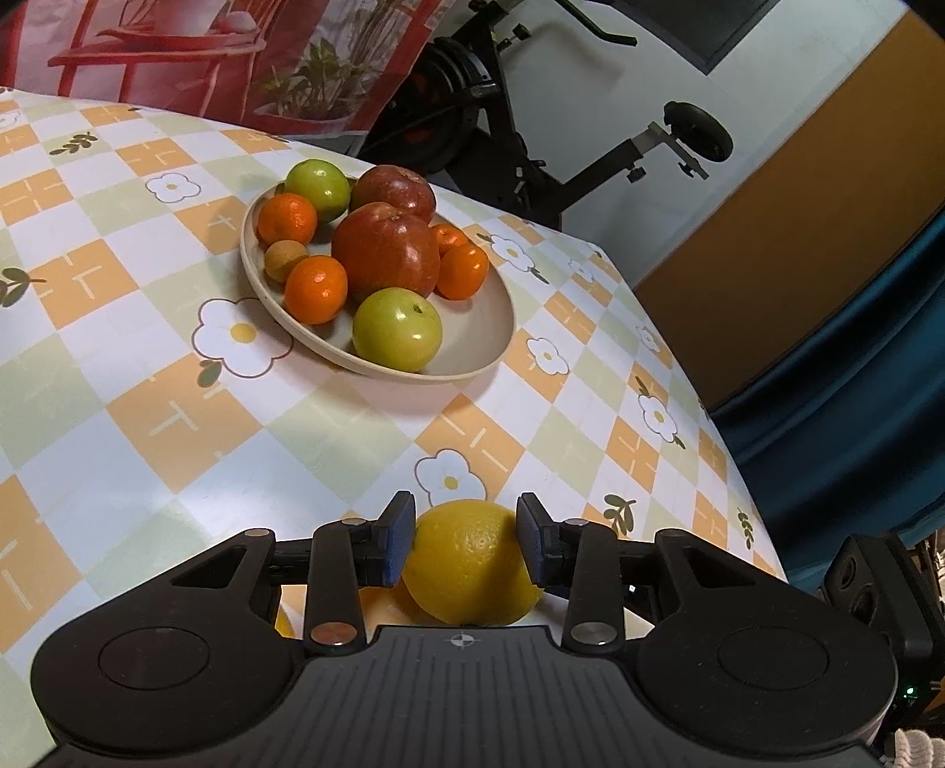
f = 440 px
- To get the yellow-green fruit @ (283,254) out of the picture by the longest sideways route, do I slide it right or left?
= right
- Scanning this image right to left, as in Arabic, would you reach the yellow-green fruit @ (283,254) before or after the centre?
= after
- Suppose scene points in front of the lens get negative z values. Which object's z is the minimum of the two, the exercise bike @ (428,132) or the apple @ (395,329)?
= the exercise bike
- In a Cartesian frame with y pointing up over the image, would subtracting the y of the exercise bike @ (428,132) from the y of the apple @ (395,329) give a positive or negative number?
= negative
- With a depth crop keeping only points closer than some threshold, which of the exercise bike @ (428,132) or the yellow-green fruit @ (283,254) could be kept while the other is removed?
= the yellow-green fruit
